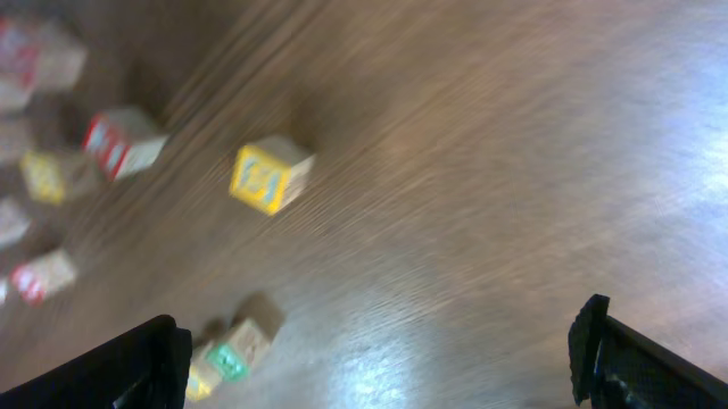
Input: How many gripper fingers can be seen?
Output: Two gripper fingers.
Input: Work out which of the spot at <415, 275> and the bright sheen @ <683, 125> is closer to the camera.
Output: The bright sheen @ <683, 125>
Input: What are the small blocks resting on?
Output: The small blocks are resting on a brown wooden surface.
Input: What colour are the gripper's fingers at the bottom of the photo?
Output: The gripper's fingers are black.
